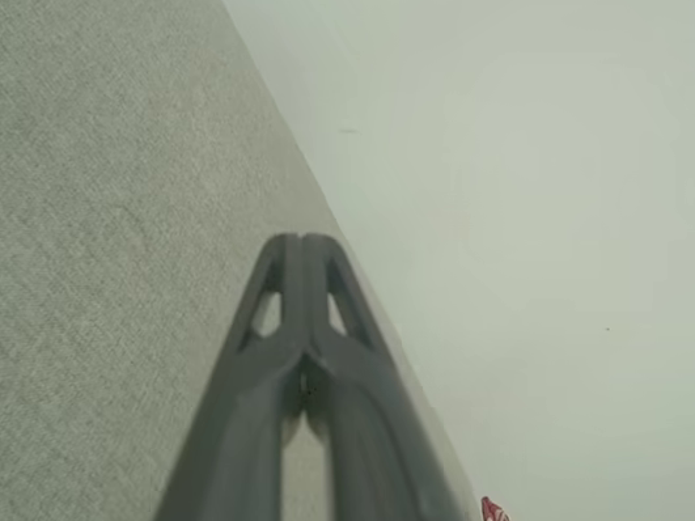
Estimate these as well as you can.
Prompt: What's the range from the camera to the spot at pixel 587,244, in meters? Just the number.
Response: 0.754

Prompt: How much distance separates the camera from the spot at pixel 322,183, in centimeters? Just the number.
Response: 70.0

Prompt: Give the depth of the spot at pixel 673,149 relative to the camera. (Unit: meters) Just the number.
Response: 0.682

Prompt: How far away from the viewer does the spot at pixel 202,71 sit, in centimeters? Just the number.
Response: 34.5

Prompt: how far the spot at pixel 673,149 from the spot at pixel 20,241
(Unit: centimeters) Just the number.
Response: 67.0

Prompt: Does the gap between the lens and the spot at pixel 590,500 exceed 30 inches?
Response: yes

